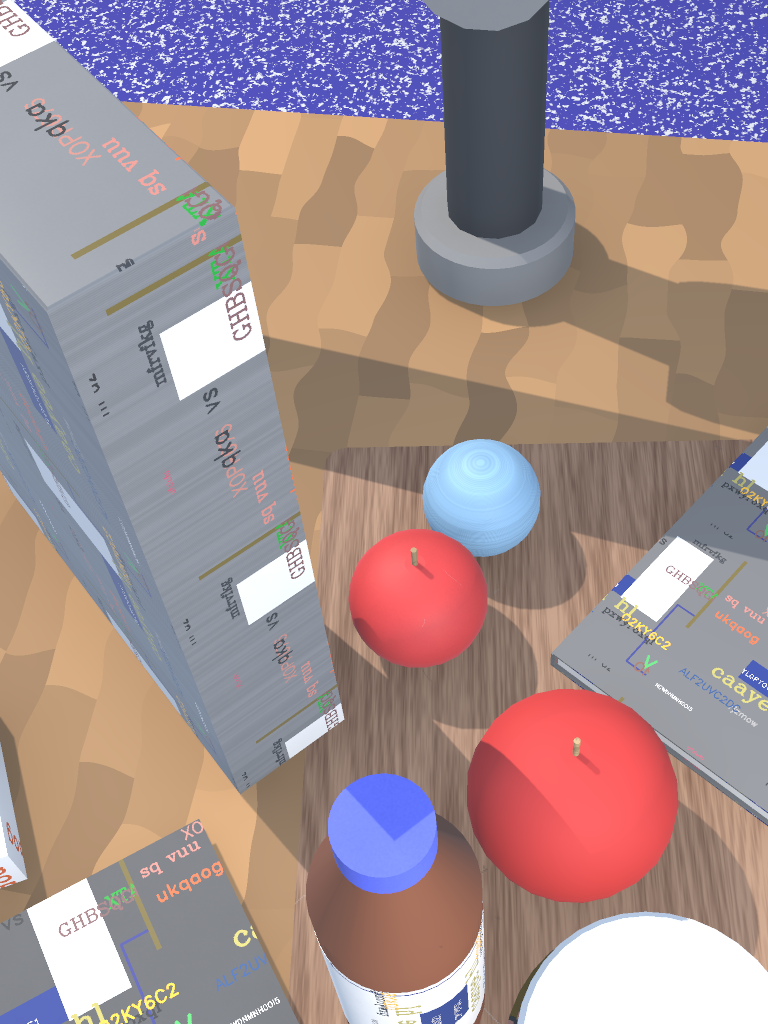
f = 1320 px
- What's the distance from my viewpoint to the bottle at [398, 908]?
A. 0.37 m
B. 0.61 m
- A
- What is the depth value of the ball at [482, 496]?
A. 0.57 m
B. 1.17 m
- A
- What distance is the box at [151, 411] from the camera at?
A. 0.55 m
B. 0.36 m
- B
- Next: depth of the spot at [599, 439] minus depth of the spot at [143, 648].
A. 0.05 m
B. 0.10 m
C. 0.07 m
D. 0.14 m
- B
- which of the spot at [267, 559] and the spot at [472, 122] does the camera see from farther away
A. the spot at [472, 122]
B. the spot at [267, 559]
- A
